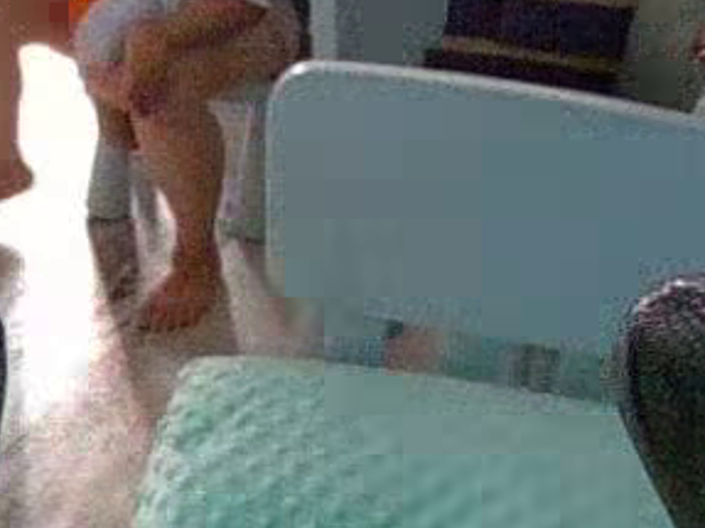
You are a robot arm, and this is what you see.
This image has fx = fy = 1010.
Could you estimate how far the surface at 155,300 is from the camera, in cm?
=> 149.7 centimeters.
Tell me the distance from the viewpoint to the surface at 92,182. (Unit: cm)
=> 170.5 centimeters from the camera.
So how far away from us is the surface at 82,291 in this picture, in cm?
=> 153.7 centimeters or so.
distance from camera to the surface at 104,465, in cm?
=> The surface at 104,465 sits about 123.8 centimeters away.
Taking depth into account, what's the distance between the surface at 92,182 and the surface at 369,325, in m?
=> Best guess: 1.040 meters.
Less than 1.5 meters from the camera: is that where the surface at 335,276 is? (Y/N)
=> Y.
